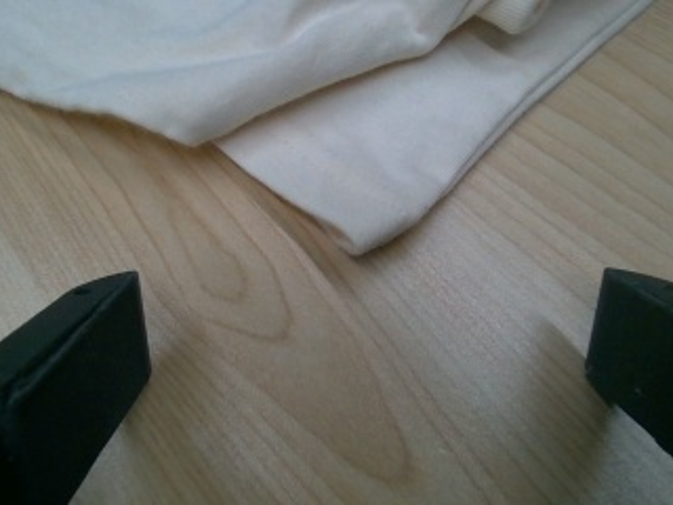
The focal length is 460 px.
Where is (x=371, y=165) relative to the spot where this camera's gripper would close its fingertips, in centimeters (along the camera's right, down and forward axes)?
(0.3, -3.0, 0.2)

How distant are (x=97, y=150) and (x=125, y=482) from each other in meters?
0.083

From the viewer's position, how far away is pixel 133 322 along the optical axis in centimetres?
7.8

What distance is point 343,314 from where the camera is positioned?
0.332ft

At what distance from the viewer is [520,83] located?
12.7 centimetres

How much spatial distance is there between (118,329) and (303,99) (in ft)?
0.258

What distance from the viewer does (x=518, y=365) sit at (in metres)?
0.098

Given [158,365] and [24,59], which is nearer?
[158,365]

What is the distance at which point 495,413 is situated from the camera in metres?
0.093

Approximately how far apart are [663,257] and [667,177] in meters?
0.025

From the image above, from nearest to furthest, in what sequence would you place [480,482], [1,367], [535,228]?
[1,367] < [480,482] < [535,228]

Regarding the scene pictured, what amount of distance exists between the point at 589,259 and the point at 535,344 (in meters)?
0.027

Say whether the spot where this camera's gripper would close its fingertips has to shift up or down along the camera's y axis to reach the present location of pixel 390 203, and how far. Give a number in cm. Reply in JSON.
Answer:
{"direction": "up", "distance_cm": 2.0}

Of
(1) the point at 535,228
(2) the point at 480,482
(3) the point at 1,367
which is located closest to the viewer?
(3) the point at 1,367

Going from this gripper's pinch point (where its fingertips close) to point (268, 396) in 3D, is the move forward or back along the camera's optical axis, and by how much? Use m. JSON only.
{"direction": "back", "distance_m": 0.020}

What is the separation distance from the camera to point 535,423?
0.093m

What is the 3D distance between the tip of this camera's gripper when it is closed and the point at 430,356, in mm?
25

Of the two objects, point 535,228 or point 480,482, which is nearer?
point 480,482

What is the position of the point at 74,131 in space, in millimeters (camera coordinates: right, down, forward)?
(-72, -33, 123)

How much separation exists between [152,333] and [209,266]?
1.9cm

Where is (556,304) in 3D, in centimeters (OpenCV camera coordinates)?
(5.0, 1.2, 10.5)

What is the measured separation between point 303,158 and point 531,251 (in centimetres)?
6.0

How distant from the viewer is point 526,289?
0.347ft

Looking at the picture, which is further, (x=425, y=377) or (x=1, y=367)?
(x=425, y=377)

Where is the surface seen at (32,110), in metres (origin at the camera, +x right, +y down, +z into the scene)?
(-0.086, -0.040, 0.126)

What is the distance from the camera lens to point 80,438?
6.3 cm

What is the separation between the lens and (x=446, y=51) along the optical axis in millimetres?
133
